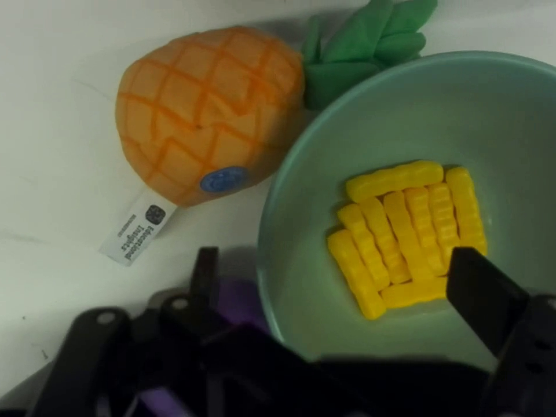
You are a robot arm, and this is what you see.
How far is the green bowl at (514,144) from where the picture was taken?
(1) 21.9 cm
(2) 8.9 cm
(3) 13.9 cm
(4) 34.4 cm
1
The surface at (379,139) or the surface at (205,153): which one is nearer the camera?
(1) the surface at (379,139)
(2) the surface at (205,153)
2
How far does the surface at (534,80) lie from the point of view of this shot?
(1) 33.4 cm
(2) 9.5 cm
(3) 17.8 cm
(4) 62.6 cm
3
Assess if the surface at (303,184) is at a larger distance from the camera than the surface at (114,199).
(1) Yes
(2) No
2
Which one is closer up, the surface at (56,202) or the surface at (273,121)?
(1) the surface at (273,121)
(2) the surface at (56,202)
1
